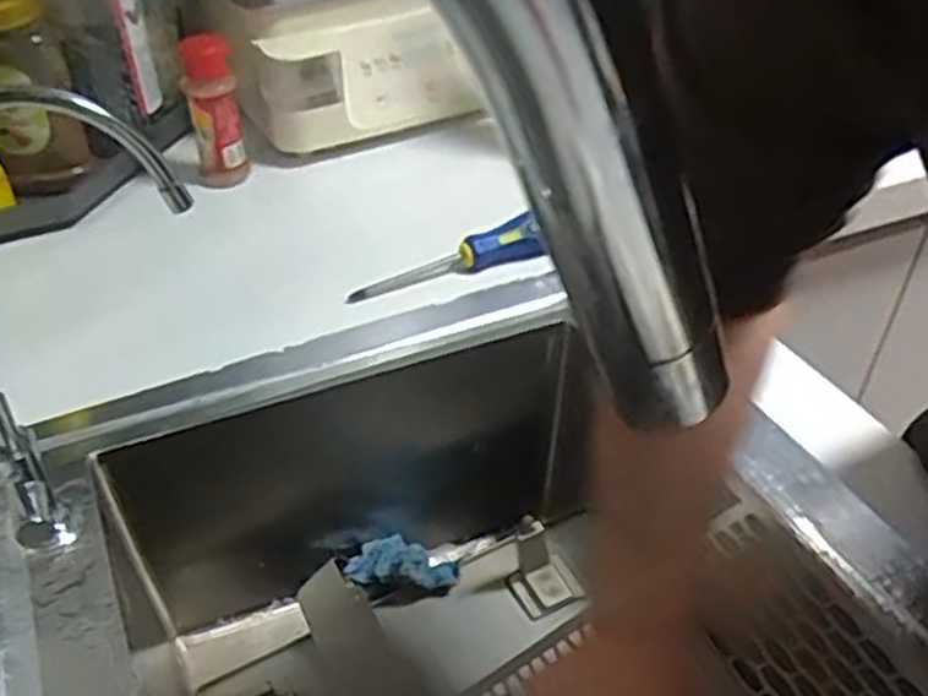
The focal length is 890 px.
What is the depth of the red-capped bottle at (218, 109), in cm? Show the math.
Edges: (201, 31), (228, 186)
Real size ~ 14.4 cm
Size in pixels = sqrt((228 - 201)**2 + (186 - 31)**2) = 157 px
Depth = focal length * real size / size in pixels = 890 * 14.4 / 157 = 81.6 cm
